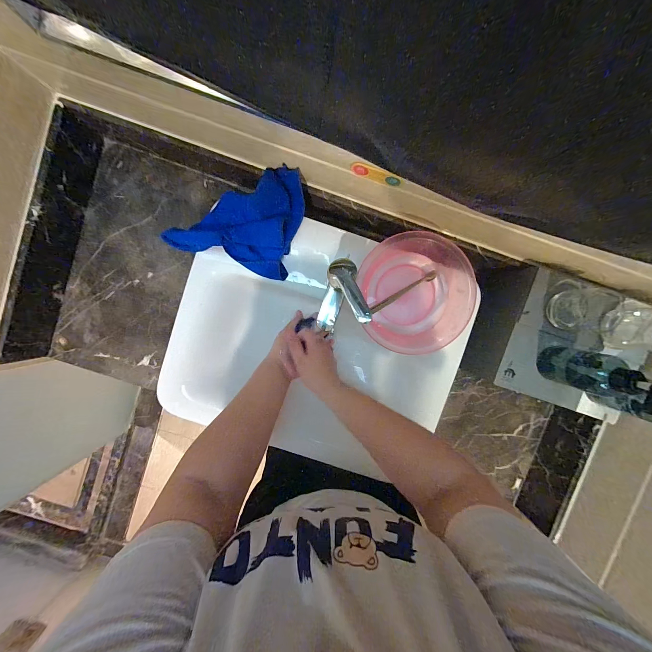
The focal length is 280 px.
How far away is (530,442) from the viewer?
2.228 ft

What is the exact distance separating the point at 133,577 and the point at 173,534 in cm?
3.8

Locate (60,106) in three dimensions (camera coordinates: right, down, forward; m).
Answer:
(-0.493, -0.407, 0.511)

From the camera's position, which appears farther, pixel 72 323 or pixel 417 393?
pixel 72 323

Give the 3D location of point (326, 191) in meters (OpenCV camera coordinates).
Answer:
(0.001, -0.254, 0.520)

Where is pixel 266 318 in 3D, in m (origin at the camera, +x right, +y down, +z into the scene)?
(-0.135, -0.017, 0.624)

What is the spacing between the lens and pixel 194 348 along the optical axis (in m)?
0.56

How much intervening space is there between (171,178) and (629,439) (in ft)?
3.51

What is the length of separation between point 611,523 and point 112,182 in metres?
1.22

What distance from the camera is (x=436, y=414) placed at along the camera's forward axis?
1.832 ft

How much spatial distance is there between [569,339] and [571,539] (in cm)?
42.3

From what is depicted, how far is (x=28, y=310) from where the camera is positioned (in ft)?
1.87

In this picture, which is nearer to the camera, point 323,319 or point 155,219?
point 323,319

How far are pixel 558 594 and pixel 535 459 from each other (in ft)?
1.95

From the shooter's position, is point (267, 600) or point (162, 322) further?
point (162, 322)

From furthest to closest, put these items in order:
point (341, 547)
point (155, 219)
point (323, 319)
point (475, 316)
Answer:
point (155, 219)
point (475, 316)
point (323, 319)
point (341, 547)

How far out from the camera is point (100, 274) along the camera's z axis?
0.63 meters

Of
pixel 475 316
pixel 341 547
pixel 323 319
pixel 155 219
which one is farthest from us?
pixel 155 219

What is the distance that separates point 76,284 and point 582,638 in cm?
90.4

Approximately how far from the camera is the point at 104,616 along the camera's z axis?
0.617 ft

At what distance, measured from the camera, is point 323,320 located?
0.47 m

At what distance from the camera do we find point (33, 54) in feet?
1.48

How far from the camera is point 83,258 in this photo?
0.62 metres
